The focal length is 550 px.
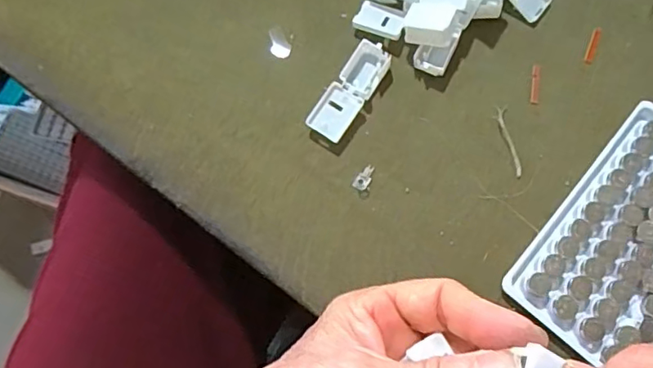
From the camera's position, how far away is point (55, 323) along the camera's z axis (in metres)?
0.337

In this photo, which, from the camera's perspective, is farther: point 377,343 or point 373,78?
point 373,78

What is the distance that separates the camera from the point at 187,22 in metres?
0.301

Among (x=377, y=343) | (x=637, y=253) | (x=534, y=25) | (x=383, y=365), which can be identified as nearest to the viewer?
(x=383, y=365)

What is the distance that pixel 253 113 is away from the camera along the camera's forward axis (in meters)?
0.292

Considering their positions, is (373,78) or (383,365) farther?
(373,78)

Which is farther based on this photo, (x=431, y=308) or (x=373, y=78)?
(x=373, y=78)

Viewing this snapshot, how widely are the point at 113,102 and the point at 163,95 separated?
1.00 inches

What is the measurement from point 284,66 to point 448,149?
98 mm

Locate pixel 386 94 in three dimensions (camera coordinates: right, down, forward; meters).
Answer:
(0.033, -0.048, 0.291)

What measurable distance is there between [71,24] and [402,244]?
212mm

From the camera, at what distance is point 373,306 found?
21.8cm

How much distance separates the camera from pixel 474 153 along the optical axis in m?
0.282

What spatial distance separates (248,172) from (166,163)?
0.042 metres

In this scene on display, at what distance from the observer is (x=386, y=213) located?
0.276m

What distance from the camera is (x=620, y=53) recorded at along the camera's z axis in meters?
0.294

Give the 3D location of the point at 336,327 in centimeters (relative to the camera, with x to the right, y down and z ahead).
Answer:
(0.4, 5.6, 21.3)

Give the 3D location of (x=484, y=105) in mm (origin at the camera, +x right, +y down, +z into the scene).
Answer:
(85, -42, 287)

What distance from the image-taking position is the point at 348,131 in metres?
0.283

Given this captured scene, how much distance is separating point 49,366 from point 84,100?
15.8 cm

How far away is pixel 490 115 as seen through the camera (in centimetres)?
28.6

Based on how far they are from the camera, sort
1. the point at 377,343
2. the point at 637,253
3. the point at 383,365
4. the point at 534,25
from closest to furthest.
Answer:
the point at 383,365 → the point at 377,343 → the point at 637,253 → the point at 534,25

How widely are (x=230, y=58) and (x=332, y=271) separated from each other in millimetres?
126
